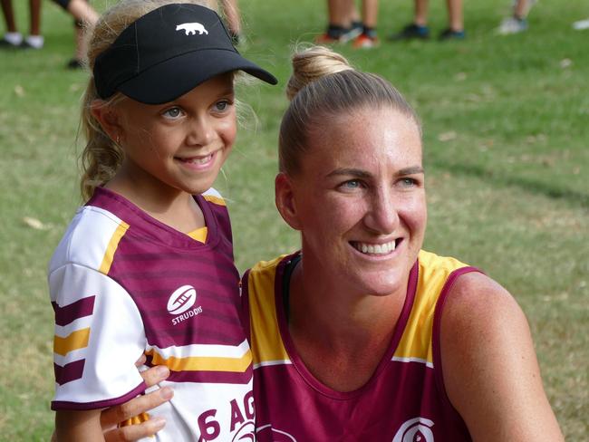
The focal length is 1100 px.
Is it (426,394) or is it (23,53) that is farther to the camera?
(23,53)

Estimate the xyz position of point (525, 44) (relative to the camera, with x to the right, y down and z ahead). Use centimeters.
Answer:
(244, -187, 1170)

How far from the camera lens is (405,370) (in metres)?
2.79

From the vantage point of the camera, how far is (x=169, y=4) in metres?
3.01

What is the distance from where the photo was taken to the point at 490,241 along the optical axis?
6.08 metres

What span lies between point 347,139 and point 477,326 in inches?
21.9

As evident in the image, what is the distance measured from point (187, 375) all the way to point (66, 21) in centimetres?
1391

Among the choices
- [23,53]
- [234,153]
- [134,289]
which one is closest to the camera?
[134,289]

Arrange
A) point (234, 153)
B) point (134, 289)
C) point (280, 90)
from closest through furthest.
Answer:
point (134, 289), point (234, 153), point (280, 90)

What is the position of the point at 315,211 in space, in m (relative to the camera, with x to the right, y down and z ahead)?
(0.05, -0.02, 2.78)

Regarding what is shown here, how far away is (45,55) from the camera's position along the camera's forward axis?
485 inches

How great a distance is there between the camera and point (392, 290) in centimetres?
271

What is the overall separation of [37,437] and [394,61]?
7.61 m

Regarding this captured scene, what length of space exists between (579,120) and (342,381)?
6.12 meters

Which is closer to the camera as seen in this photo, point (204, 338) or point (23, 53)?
point (204, 338)

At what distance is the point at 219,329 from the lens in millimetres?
2898

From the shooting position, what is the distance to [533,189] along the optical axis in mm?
7016

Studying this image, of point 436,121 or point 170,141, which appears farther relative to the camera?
point 436,121

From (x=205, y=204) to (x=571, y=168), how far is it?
473cm

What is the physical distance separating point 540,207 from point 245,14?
3425 mm

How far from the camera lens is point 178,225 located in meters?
2.97

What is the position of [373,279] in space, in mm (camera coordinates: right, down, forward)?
(195, 143, 2709)

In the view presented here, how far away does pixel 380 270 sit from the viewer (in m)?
2.70
